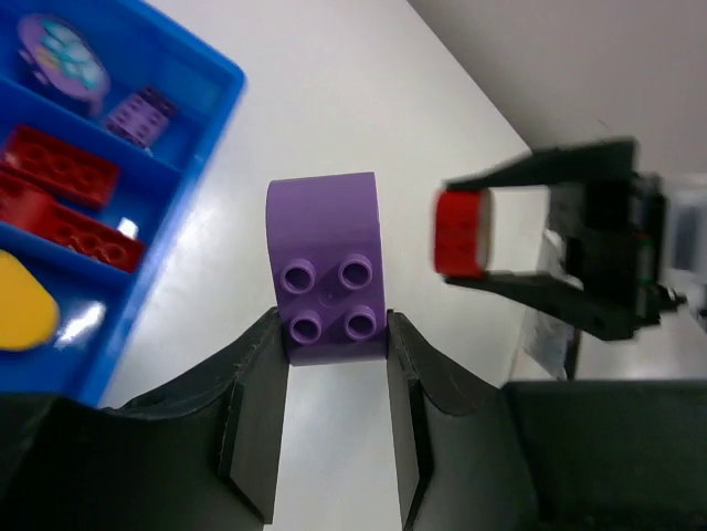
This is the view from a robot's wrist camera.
sensor-to-purple brick seen at (326, 271) distance: 13.3 cm
the yellow brick seen at (22, 315) distance from viewpoint: 25.0 cm
nearer item, pixel (98, 352) vs the tray seen at (210, 77): pixel (98, 352)
depth offset pixel (129, 236) relative to pixel (658, 295): 8.1 cm
pixel (38, 123) depth estimate: 28.3 cm
estimated depth of pixel (425, 170): 55.2 cm
pixel (124, 166)/pixel (531, 199) farther from lens: pixel (531, 199)
